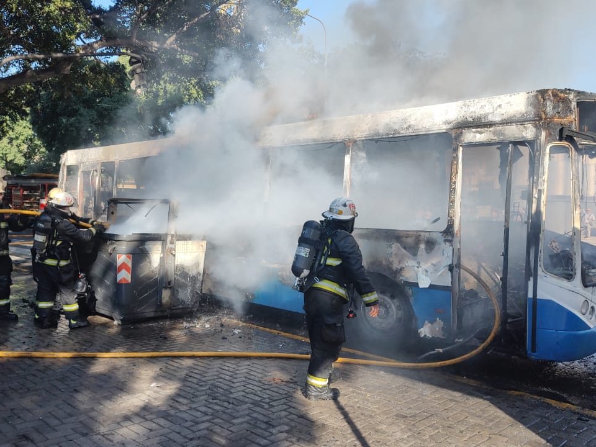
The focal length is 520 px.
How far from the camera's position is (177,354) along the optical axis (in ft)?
18.2

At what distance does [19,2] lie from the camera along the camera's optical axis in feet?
41.1

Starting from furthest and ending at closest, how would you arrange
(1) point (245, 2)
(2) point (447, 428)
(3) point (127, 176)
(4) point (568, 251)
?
(1) point (245, 2), (3) point (127, 176), (4) point (568, 251), (2) point (447, 428)

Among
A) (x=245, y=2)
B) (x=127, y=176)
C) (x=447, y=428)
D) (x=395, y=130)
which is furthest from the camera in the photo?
(x=245, y=2)

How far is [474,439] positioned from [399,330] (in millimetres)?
2244

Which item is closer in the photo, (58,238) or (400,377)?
(400,377)

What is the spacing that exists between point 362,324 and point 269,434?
2928 millimetres

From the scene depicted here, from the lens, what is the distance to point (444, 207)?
6.05 metres

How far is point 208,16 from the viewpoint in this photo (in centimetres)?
1486

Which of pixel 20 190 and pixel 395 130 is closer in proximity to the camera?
pixel 395 130

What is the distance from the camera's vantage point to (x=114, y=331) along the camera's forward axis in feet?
21.8

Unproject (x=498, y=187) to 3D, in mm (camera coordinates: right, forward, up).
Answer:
(2663, 7092, 485)

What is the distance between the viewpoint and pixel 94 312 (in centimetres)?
739

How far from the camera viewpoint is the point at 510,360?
6.27 m

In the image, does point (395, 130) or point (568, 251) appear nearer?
point (568, 251)

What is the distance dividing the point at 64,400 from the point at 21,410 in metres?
0.33

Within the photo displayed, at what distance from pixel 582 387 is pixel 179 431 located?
4.02 metres

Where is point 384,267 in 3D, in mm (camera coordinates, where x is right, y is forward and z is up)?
(1021, 6218, -519)

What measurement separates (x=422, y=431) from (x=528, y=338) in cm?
186

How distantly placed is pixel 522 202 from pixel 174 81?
509 inches

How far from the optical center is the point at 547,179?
5.12m

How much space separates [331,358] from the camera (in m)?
4.55

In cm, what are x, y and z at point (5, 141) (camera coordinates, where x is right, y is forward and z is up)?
(-2106, 3611, 588)
